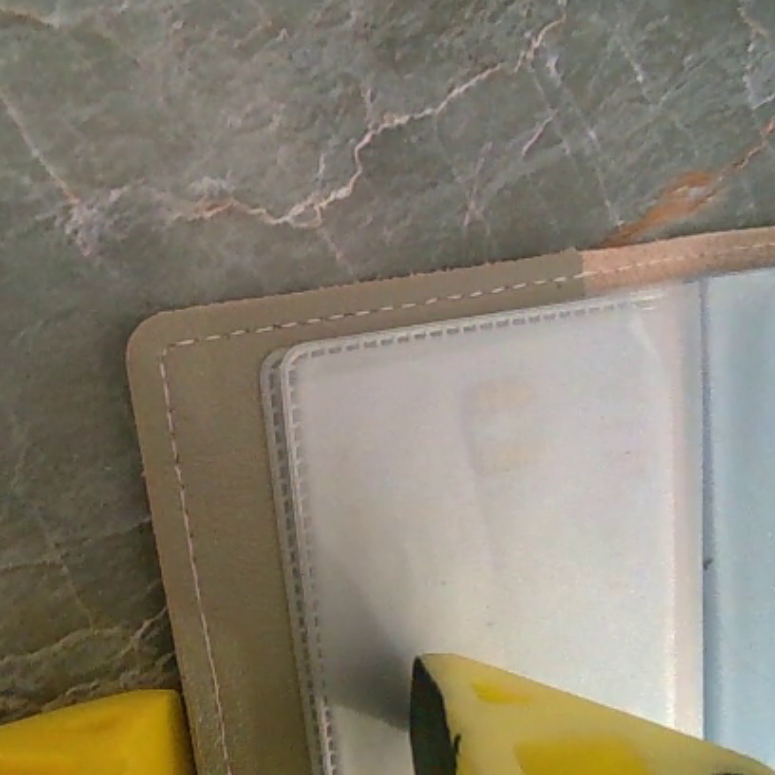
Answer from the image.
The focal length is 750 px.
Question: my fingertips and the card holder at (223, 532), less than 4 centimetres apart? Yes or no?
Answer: yes

